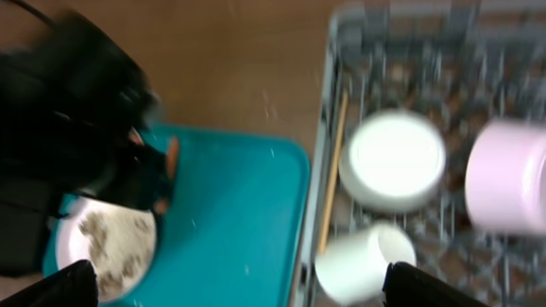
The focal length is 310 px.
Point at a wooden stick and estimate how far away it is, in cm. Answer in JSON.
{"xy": [332, 178], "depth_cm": 38.5}
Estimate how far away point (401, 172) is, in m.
0.33
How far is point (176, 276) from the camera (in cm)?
45.7
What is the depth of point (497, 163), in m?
0.29
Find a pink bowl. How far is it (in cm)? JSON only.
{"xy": [504, 189], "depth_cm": 27.9}
